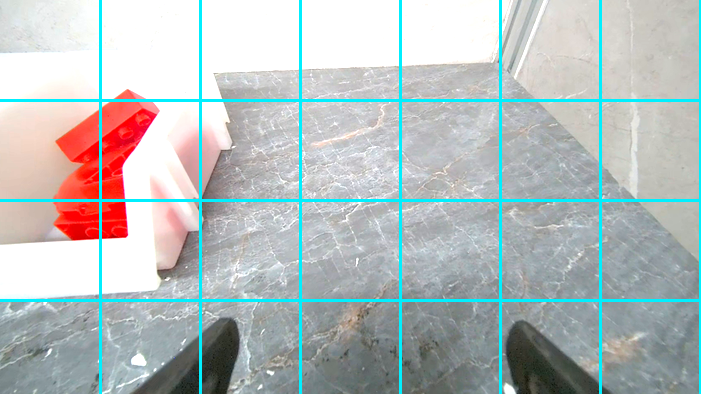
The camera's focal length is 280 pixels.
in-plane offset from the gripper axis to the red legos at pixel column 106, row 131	Left: 20.2 centimeters and up: 1.9 centimeters.
